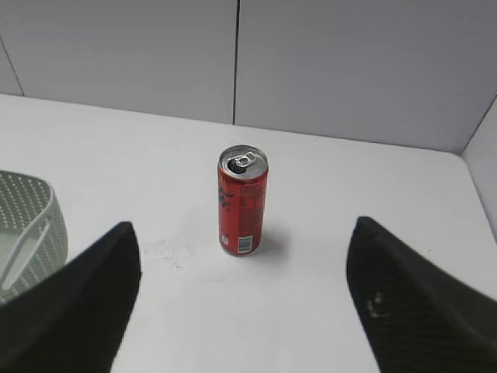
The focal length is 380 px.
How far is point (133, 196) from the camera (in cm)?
54.4
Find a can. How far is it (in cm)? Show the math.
Pixel: (242, 166)
Edges: (219, 200), (264, 200)
Apparent size = 264 - 219 = 45 px
Actual size ≈ 5.0 cm
Depth = focal length × actual size / apparent size = 380 × 5.0 / 45 = 42.2 cm
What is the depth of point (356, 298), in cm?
11.6
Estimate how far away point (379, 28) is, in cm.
52.3
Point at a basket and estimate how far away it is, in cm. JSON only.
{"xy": [45, 245], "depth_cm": 32.8}
